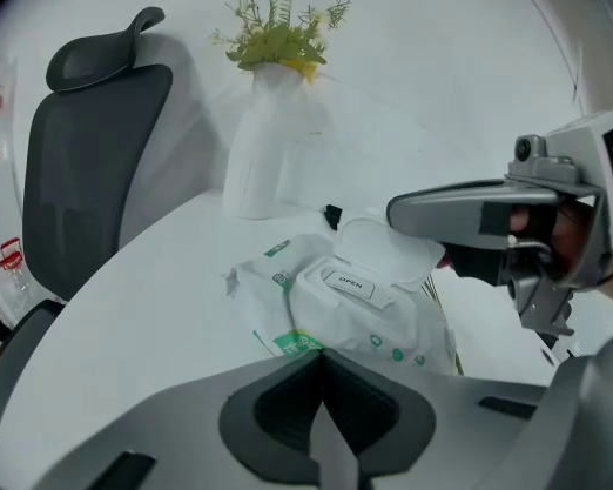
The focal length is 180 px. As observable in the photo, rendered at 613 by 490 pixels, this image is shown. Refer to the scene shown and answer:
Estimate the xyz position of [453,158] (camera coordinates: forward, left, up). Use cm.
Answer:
(39.9, -42.4, 27.0)

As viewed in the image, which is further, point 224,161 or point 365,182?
point 365,182

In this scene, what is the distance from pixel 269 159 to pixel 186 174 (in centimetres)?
26.6

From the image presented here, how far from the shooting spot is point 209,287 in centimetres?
15.1

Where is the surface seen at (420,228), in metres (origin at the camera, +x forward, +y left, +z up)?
(0.095, -0.069, 0.011)

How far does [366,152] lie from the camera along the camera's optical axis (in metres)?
0.396

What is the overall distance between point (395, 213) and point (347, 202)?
369 mm

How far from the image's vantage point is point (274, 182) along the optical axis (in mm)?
296

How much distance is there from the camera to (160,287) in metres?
0.132

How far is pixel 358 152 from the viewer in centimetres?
39.6

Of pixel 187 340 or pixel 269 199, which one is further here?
pixel 269 199

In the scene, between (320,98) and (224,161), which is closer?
(320,98)

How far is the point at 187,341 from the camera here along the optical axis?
0.102 m

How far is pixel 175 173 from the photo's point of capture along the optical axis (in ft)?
1.234

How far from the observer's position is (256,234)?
26.2 cm

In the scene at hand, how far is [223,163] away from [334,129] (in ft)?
0.860

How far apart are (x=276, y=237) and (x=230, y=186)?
0.112m
